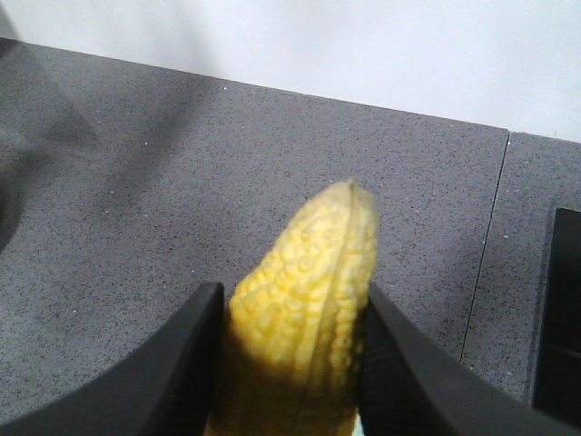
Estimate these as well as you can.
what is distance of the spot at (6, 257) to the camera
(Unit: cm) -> ~52.5 cm
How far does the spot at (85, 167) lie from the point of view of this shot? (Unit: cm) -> ~59.9 cm
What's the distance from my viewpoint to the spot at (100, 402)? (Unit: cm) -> ~6.5 cm
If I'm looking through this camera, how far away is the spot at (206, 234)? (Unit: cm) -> ~51.7 cm
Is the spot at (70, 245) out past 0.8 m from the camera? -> no
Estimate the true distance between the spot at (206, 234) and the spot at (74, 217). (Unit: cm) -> ~17.0 cm
